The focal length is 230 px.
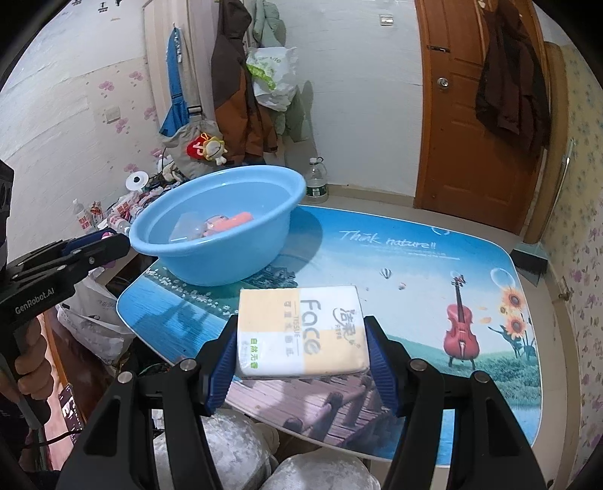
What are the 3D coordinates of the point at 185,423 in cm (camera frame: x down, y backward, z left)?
(4.6, -4.6, 3.3)

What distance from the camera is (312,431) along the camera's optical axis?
14.7 centimetres

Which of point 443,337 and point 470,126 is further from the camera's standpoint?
point 470,126

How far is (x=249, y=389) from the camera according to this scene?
0.180 m

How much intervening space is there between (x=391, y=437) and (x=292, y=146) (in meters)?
1.744

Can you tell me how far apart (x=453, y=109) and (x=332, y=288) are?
1.494 metres

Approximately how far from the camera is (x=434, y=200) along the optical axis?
1360 mm

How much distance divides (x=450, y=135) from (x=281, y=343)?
5.026 ft

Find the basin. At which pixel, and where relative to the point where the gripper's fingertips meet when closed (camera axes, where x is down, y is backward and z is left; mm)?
(210, 260), offset (-34, -97, 96)

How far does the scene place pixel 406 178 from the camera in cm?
138.3

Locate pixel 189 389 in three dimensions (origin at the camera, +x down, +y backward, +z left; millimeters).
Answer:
(44, -62, 38)

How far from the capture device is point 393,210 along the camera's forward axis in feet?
4.798

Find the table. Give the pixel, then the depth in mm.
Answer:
(396, 271), 283 mm

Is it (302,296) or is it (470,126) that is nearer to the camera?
(302,296)

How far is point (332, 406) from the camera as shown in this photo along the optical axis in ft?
0.536

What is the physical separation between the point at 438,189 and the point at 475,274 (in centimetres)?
132.7

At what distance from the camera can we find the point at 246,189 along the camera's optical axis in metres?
0.388

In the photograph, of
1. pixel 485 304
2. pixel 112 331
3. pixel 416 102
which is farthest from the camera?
pixel 416 102

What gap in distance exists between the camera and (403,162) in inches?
51.84
